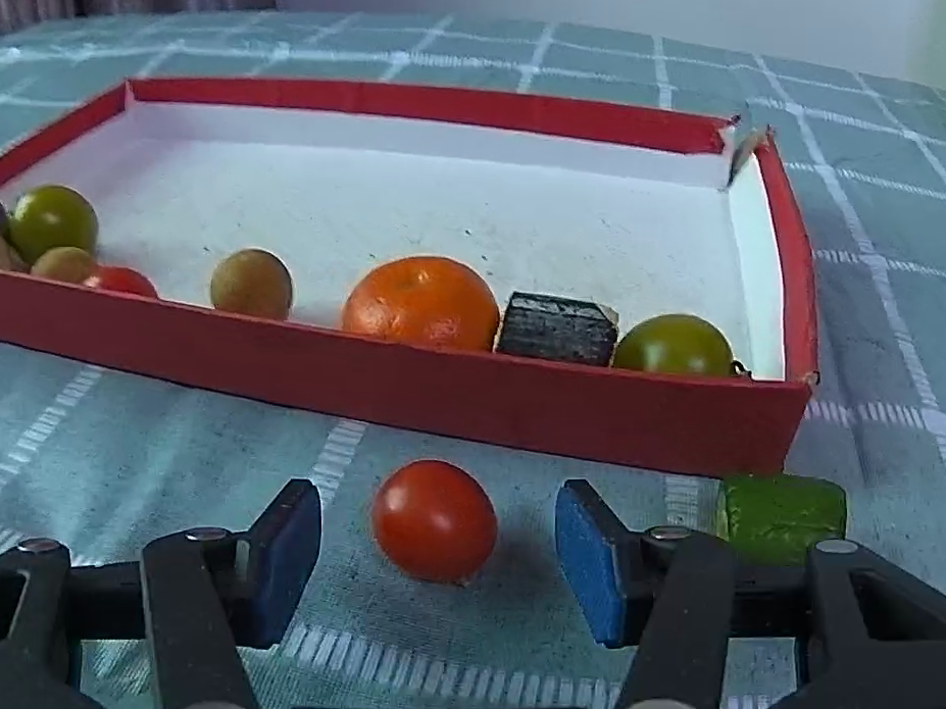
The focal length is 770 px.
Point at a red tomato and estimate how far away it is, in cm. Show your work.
Position in the image: (435, 520)
Endpoints: (388, 476), (481, 569)
Size in pixels = √((481 - 388)² + (569 - 476)²) = 132 px
Physical size ≈ 2.9 cm
Distance = focal length × physical size / size in pixels = 770 × 2.9 / 132 = 16.9 cm
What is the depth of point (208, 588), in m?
0.08
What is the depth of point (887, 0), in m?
0.86
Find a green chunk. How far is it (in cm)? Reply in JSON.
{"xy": [780, 515], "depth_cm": 14.8}
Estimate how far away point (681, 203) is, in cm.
32.1
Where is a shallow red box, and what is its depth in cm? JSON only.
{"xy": [346, 365], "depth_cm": 19.5}
